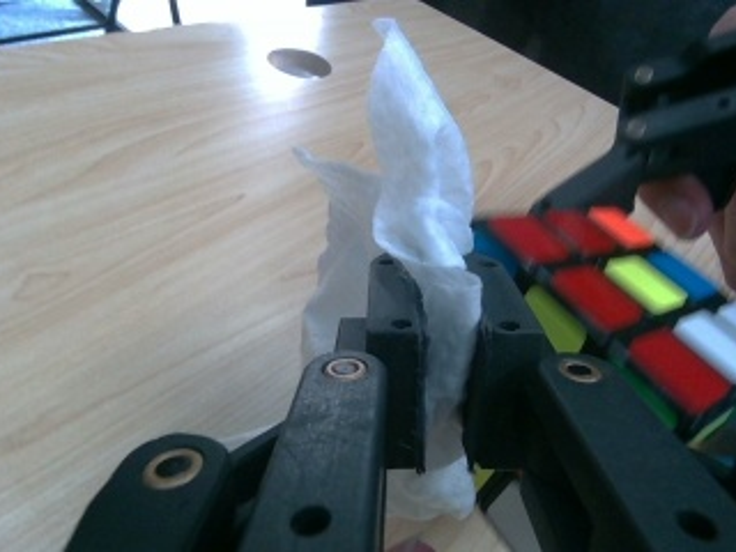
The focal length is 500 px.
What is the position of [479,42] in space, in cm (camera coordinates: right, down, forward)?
(11.7, -24.3, 51.5)

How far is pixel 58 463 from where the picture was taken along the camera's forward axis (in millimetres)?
160

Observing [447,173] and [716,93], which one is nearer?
[447,173]

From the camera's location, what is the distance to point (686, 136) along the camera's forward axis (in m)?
0.133

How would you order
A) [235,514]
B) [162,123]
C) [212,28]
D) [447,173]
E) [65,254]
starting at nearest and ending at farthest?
[235,514] → [447,173] → [65,254] → [162,123] → [212,28]

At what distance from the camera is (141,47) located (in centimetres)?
35.4

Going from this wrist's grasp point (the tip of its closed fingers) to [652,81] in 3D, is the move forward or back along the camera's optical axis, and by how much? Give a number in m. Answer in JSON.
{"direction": "forward", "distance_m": 0.027}

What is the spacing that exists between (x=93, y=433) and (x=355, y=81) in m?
0.312

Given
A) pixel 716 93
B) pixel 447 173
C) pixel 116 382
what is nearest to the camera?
pixel 447 173

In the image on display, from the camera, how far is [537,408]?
0.068 metres

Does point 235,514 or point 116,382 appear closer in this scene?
point 235,514

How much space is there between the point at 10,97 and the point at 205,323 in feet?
0.632

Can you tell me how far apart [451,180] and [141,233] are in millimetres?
192

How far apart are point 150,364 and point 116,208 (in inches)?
3.63

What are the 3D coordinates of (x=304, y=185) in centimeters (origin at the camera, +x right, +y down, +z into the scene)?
(-3.6, -5.2, 28.6)

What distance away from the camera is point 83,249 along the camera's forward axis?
0.221 meters

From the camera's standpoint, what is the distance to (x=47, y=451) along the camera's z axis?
0.162 meters

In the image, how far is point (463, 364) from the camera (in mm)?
79

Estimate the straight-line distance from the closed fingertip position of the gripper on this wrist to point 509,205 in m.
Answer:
0.225

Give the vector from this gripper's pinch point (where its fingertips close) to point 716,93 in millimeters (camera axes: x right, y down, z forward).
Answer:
(82, -58, 20)

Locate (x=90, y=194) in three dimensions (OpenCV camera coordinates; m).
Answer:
(-0.133, -0.039, 0.245)

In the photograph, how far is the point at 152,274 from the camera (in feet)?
0.721

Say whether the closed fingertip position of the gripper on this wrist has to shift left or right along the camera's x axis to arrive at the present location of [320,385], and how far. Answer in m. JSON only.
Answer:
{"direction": "left", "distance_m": 0.020}

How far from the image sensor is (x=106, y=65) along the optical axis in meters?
0.327

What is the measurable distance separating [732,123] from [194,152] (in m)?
0.251

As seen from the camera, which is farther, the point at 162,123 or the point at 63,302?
the point at 162,123

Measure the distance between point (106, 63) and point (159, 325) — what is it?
8.67 inches
